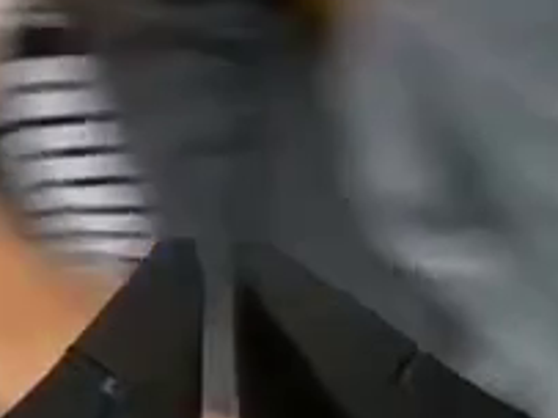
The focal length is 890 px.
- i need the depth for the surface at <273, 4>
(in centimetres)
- 21.9cm.
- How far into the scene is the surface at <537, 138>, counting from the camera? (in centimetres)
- 20.1cm.
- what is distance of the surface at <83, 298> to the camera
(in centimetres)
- 34.0cm.
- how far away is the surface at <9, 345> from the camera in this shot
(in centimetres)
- 36.6cm.
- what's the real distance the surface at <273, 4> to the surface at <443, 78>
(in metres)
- 0.047m.
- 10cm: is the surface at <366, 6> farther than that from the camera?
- Yes.
